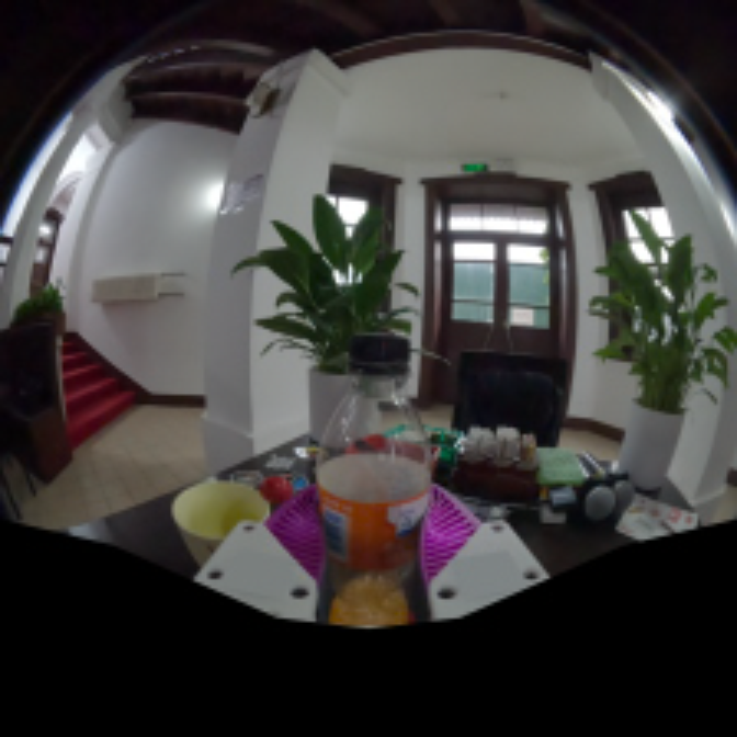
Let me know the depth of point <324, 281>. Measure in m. It's about 0.58 m away.
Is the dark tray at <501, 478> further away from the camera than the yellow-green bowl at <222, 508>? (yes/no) yes
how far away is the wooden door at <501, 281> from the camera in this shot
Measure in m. Roughly 3.18 m from the viewpoint.
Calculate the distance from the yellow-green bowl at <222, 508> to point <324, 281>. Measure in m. Roughly 0.47 m in a straight line.
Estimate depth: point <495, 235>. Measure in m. About 3.11 m from the camera.
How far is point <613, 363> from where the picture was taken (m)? 2.27 m, roughly.
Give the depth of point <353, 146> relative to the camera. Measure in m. Estimated at 2.76 m.
